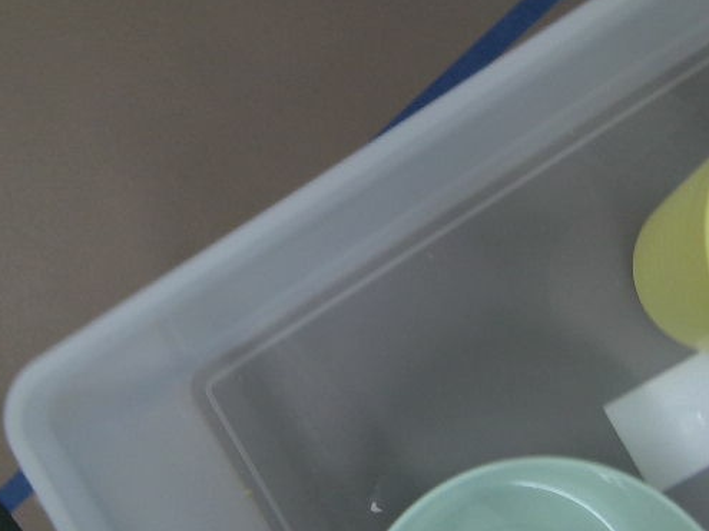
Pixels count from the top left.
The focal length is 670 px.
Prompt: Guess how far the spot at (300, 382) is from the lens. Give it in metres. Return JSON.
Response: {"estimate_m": 0.247}

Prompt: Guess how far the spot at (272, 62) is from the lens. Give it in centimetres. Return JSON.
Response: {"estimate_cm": 26.1}

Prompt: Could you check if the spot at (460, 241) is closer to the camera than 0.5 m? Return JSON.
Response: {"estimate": true}

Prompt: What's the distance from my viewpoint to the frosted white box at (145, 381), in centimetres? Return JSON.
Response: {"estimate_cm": 24.4}

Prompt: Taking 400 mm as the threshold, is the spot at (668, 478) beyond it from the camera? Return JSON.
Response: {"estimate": false}

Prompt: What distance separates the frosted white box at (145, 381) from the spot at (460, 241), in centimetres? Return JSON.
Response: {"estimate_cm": 12.7}

